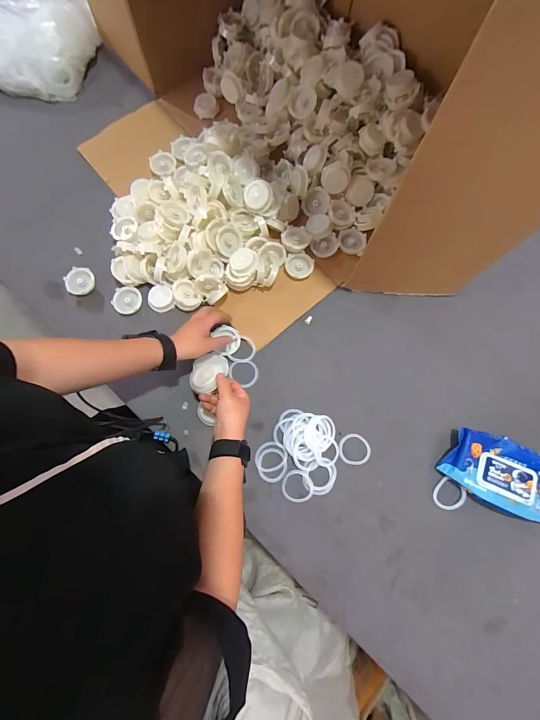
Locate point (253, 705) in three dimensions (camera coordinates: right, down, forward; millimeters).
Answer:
(-35, 717, 619)

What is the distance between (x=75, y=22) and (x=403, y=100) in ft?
2.500

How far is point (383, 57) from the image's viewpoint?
0.630 metres

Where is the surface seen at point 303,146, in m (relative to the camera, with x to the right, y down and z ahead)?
(0.069, -0.452, 0.680)

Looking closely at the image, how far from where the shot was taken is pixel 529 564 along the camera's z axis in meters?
0.556

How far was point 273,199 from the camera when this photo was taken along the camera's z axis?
609 mm

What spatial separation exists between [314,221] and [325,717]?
170.7 centimetres

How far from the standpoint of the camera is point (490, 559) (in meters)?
0.549

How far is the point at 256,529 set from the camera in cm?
55.0

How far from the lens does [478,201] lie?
41.2cm

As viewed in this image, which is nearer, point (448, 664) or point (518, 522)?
point (448, 664)

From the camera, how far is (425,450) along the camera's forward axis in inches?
22.61

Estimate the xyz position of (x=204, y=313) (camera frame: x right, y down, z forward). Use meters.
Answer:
(-0.118, -0.082, 0.561)

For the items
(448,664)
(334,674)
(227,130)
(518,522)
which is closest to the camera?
(448,664)

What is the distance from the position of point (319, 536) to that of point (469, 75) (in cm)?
62.0

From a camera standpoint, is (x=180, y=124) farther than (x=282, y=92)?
Yes

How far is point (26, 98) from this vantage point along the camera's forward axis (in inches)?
30.93

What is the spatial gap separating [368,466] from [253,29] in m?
1.007

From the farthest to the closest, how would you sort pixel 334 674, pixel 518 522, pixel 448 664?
pixel 334 674
pixel 518 522
pixel 448 664

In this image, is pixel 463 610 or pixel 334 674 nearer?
pixel 463 610

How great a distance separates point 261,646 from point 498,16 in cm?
95.2

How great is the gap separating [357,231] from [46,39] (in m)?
0.810

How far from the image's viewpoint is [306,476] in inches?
22.02
